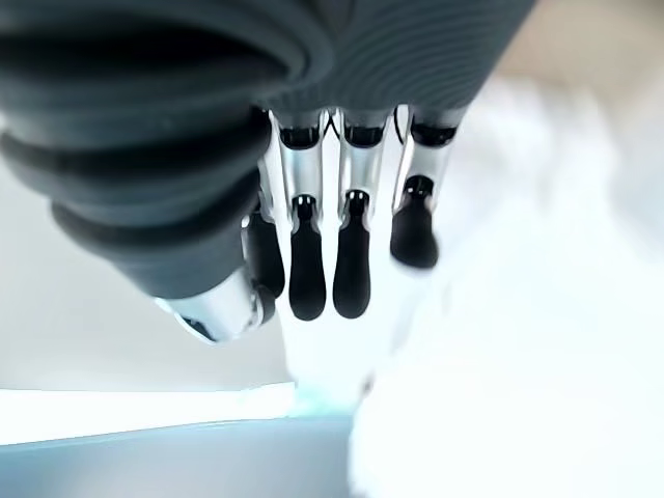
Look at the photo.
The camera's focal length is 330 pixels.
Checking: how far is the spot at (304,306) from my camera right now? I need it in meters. The camera is 0.131 m from the spot at (304,306).
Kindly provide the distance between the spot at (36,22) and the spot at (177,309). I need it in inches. Straight line: 2.3 in.
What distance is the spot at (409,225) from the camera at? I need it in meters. Approximately 0.123 m.
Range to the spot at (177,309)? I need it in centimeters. It's 8.2 cm away.
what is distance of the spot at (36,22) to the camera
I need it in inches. Close to 1.5 in.
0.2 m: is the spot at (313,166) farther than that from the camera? no
